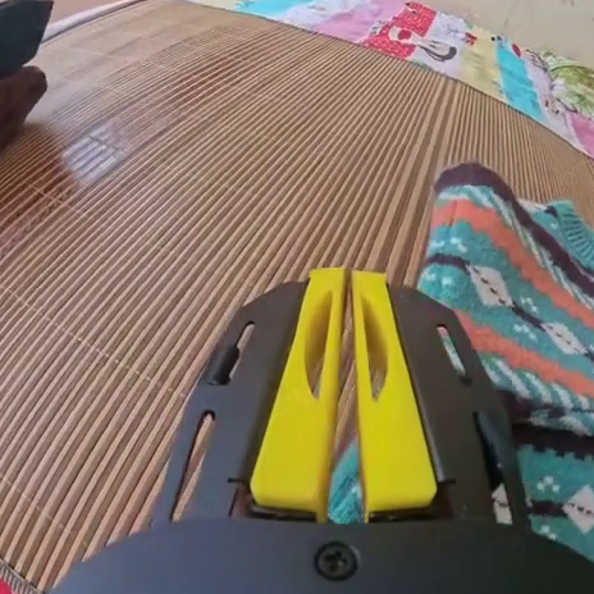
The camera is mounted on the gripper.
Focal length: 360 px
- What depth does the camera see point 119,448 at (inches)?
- 8.5 in.
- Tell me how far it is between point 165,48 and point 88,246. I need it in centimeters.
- 49.0 cm.
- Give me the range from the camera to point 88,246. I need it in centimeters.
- 30.4 cm.
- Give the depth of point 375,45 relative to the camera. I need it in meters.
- 0.707 m.
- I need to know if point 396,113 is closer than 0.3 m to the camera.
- Nope.
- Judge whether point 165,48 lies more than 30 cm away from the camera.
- Yep.
